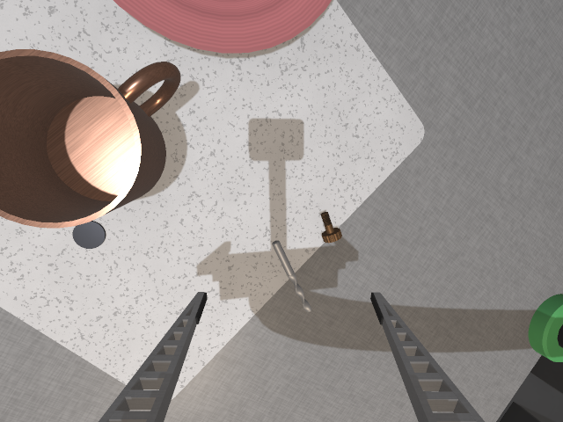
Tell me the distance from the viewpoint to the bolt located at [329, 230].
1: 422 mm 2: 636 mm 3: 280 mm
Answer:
3
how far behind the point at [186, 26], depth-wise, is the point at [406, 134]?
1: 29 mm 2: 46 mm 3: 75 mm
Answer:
3
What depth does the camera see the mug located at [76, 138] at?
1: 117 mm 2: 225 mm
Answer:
2
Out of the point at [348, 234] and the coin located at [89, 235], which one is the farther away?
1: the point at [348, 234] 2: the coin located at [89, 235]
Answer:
1
